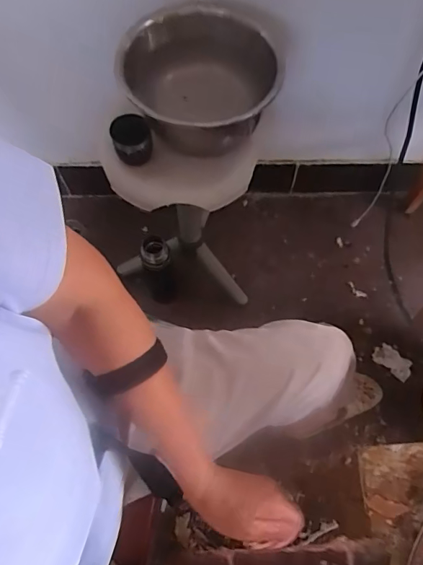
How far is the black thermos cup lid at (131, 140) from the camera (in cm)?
70.0
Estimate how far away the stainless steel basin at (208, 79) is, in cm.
70.3
